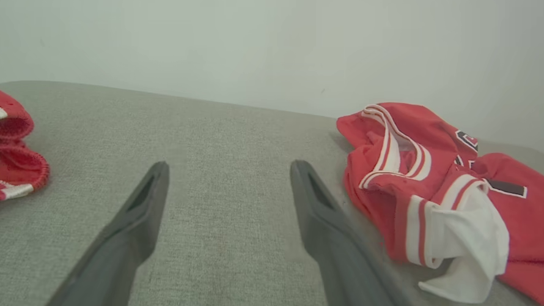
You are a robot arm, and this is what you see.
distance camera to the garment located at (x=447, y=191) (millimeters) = 276
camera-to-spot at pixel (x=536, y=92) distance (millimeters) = 782
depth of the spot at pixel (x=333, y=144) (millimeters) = 408
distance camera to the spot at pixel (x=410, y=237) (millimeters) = 232
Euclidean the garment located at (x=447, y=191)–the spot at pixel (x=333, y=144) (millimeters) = 156
